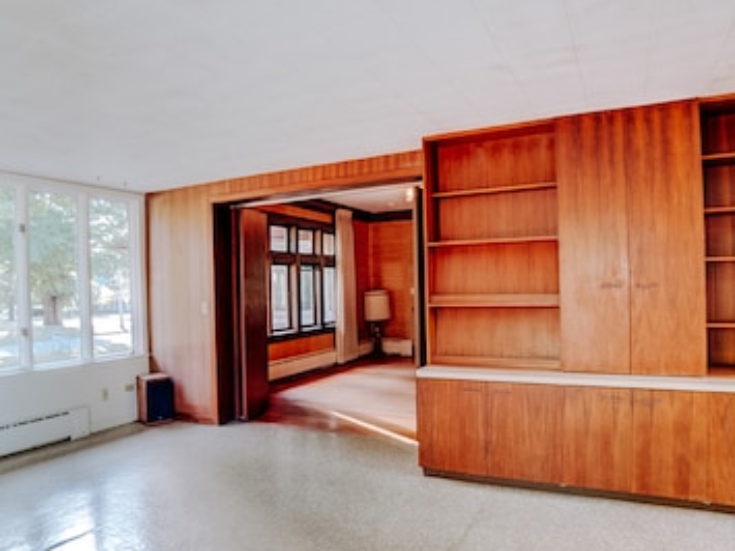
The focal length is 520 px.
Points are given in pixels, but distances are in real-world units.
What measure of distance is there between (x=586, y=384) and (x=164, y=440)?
390 cm

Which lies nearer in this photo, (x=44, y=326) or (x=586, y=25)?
(x=586, y=25)

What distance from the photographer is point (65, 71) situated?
262 cm

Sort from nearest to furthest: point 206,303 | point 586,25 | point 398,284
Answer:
point 586,25 → point 206,303 → point 398,284

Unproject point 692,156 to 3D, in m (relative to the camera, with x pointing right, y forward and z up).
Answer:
(2.08, 3.58, 0.76)

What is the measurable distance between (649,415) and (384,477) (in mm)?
1906

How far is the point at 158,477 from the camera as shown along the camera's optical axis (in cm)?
404

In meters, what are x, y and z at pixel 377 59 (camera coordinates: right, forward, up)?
(0.04, 2.73, 1.11)

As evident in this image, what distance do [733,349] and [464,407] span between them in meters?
1.89

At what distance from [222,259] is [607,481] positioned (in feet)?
13.8

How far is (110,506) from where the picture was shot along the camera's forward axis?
3.48 meters

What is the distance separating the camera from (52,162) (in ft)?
14.5

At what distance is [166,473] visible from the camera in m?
4.14

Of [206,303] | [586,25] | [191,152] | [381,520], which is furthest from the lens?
[206,303]

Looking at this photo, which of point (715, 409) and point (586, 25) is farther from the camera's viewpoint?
point (715, 409)

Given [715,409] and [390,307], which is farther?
[390,307]

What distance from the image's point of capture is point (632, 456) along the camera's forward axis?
3.56 meters

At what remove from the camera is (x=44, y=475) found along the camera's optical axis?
4.05 metres

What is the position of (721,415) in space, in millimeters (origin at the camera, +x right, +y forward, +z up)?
(2160, 3386, -867)

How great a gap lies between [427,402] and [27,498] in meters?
3.02

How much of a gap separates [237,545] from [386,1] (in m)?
2.92

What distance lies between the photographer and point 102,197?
18.4 feet

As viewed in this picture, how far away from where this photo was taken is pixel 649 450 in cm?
353
